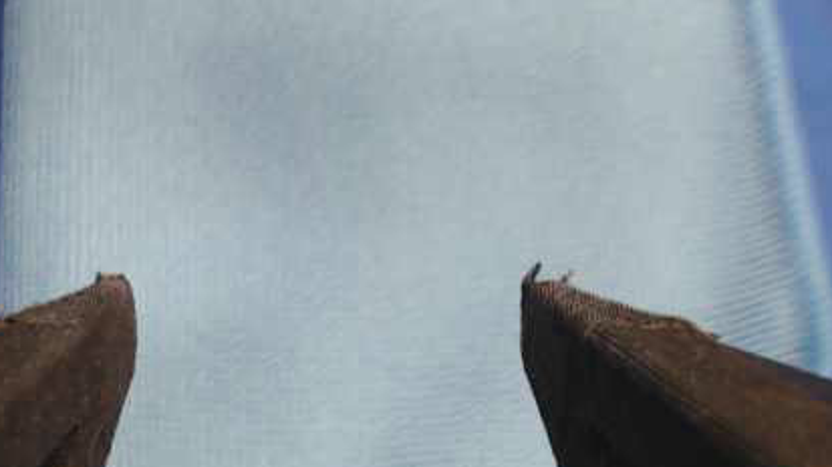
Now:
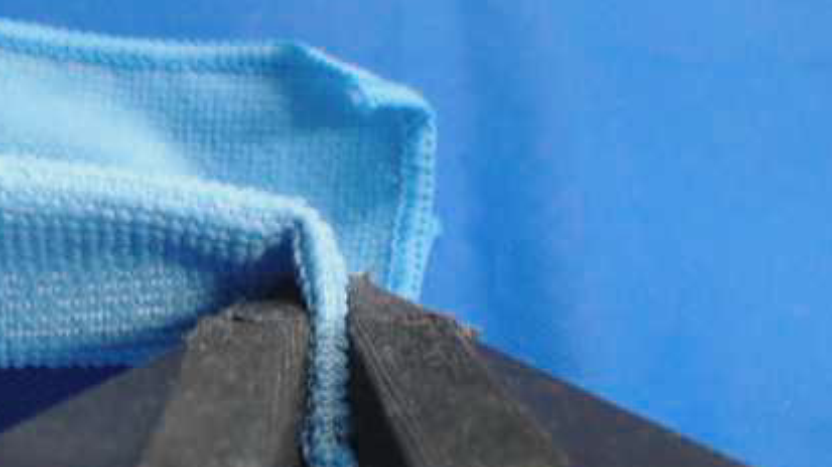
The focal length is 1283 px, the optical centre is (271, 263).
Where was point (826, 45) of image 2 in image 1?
out of view
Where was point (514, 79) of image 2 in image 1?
out of view
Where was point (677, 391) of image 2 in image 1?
out of view
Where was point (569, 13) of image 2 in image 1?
out of view
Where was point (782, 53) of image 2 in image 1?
out of view
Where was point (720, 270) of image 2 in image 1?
out of view
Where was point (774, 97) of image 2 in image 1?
out of view
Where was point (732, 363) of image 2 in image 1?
out of view
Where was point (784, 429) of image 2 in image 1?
out of view
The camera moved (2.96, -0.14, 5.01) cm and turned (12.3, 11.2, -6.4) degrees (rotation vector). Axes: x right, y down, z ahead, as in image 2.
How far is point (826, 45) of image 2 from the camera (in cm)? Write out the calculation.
Match in image 1: out of view, so can't triangulate
Depth by eye ≈ 27.7 cm
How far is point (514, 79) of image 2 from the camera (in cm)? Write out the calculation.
Match in image 1: out of view, so can't triangulate
Depth by eye ≈ 25.8 cm
